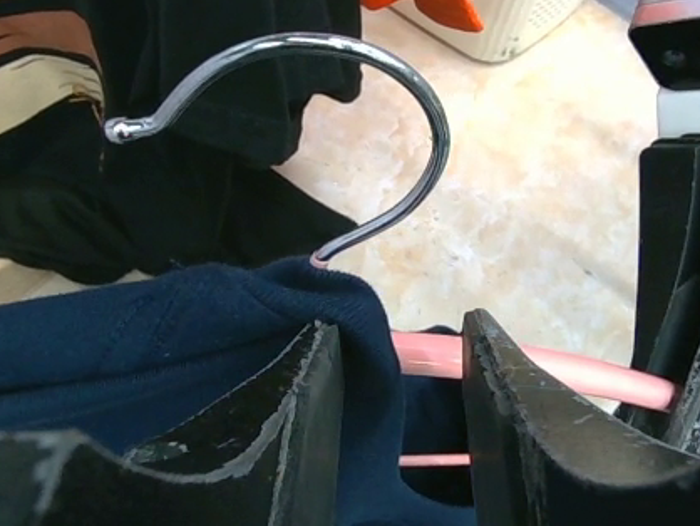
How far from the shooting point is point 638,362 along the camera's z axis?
0.720ft

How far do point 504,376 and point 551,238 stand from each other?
19.72 inches

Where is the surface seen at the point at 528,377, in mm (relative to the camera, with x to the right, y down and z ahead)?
(28, 18, 101)

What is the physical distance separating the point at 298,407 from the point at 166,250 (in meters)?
0.410

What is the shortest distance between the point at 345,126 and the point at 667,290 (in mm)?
429

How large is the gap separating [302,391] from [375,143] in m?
0.527

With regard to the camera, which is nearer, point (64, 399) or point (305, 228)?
point (64, 399)

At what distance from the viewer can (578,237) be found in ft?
1.895

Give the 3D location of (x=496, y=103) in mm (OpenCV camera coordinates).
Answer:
(145, -158, 634)

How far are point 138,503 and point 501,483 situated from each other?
0.050 m

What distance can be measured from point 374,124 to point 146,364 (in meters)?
0.490

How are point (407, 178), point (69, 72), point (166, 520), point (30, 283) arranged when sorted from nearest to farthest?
1. point (166, 520)
2. point (69, 72)
3. point (30, 283)
4. point (407, 178)

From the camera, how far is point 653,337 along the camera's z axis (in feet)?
0.723

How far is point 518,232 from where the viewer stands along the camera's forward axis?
1.893ft

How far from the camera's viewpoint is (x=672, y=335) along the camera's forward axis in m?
0.222

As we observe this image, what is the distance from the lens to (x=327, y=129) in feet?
2.005

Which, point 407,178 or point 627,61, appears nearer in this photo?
point 407,178

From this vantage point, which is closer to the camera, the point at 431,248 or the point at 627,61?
the point at 431,248

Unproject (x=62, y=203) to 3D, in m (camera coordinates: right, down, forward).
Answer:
(-0.211, -0.044, 0.498)

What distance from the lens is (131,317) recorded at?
0.498 feet

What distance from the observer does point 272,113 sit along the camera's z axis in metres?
0.278

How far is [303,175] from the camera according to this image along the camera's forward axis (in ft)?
1.936

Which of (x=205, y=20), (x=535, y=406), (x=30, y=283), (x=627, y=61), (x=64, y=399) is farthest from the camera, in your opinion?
(x=627, y=61)
